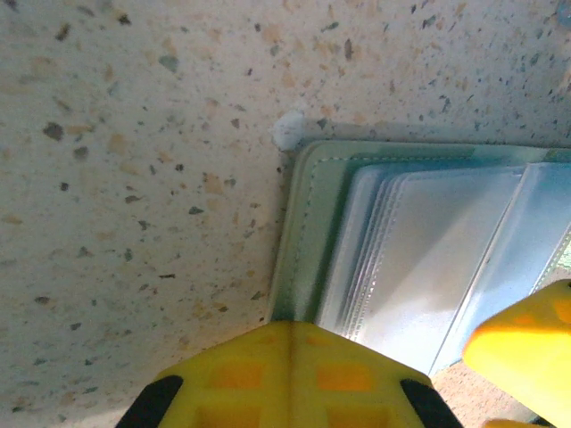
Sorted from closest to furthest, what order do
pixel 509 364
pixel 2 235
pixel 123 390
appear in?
1. pixel 2 235
2. pixel 123 390
3. pixel 509 364

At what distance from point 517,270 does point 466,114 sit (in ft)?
0.29

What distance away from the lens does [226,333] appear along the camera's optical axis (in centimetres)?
8.7

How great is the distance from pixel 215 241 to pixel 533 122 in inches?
4.45

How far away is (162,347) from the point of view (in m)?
0.08

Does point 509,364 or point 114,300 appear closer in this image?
point 114,300

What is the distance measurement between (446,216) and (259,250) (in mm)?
55

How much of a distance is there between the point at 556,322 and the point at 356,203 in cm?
7.0

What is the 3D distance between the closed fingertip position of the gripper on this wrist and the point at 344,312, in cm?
1.7

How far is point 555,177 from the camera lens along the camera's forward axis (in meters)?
0.13

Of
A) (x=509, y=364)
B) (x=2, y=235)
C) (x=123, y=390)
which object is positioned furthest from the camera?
(x=509, y=364)

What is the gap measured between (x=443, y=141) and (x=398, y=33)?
35 millimetres

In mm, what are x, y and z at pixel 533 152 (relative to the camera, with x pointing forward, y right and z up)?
(117, 84, 21)

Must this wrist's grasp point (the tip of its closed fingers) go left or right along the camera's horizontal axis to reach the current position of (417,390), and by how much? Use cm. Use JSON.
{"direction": "right", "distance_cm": 2.2}

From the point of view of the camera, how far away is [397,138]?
0.283 feet

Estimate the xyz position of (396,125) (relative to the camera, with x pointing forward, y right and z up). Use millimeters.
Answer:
(84, 27, 22)

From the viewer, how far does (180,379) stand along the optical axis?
2.49 inches

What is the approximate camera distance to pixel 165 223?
66 millimetres

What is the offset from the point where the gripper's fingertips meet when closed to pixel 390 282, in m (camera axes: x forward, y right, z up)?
(0.004, 0.028, 0.015)

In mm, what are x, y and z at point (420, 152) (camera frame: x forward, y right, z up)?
(90, 35, 16)

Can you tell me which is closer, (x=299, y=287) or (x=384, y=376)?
(x=384, y=376)

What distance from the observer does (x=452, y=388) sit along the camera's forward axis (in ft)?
0.65

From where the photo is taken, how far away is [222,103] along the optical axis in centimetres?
6.1

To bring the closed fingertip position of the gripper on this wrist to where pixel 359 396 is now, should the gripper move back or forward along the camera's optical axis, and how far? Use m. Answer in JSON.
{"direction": "back", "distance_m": 0.035}

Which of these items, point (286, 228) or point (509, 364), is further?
point (509, 364)

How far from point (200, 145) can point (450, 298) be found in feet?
0.34

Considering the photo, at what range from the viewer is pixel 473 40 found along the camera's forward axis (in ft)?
0.28
